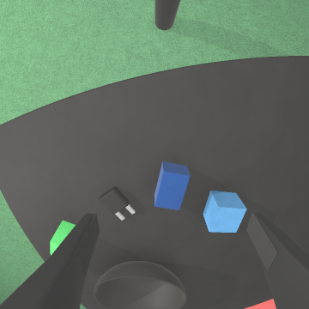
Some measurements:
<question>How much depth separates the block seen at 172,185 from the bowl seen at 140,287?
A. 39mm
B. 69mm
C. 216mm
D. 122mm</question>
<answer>D.</answer>
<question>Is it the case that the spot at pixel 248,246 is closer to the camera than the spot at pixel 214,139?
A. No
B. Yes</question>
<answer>A.</answer>
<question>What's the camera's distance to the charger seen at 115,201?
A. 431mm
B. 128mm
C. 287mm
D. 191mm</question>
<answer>C.</answer>
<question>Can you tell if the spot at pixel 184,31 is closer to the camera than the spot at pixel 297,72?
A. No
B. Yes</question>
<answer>A.</answer>
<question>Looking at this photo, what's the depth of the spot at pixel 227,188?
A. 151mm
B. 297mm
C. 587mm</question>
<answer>B.</answer>
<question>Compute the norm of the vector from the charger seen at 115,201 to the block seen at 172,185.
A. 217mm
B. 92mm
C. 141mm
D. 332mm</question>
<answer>B.</answer>
